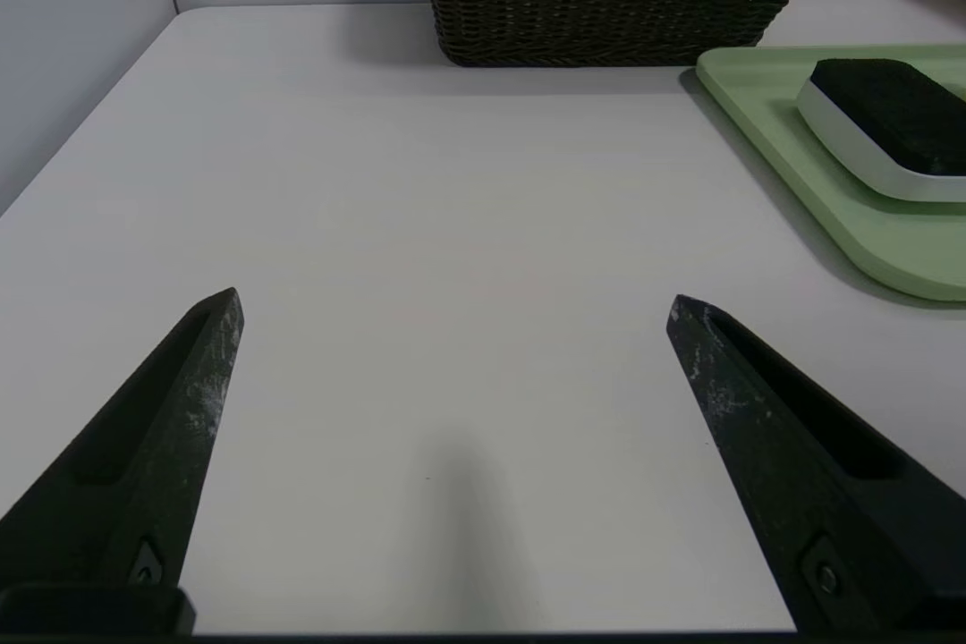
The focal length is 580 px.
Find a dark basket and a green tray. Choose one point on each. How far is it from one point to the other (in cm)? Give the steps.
Dark basket: at (496, 32), depth ≈ 40.9 cm
Green tray: at (910, 242), depth ≈ 27.2 cm
Difference in the image plane ≈ 24.5 cm
Depth difference = 40.9 - 27.2 = 13.7 cm
Straight-line distance = √(difference in the image plane² + depth difference²) = √(24.5² + 13.7²) = 28.1 cm
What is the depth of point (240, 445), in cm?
20.2
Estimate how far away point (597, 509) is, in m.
0.182
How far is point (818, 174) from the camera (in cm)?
31.9
